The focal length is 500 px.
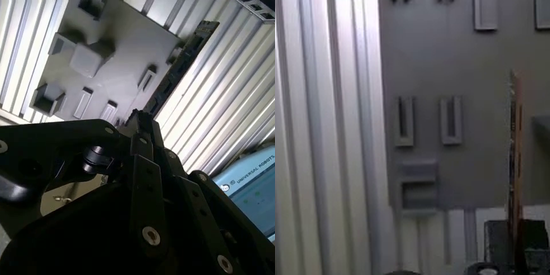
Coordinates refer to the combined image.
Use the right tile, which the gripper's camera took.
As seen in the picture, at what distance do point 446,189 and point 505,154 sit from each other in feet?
0.179

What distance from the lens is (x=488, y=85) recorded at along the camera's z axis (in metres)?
0.386

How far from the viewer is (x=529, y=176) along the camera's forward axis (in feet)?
1.316

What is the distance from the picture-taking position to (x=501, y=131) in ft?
1.285

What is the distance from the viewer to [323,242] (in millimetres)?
423

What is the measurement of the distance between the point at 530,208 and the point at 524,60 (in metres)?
0.123

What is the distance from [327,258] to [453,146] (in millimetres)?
138

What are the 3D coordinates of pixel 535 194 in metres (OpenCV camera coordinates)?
(0.101, 0.047, 0.404)

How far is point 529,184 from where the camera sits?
1.320ft

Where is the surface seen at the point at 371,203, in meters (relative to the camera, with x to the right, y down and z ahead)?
(-0.031, 0.053, 0.417)

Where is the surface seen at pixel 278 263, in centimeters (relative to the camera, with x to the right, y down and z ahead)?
(-10.7, 10.1, 42.7)

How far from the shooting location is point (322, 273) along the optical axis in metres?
0.427

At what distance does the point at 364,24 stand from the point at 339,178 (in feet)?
0.402

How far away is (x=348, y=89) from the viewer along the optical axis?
399 mm

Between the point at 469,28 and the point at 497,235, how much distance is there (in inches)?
9.94

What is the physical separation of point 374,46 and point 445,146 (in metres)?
0.095

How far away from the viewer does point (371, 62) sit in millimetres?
394

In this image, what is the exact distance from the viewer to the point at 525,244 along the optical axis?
5.74 inches
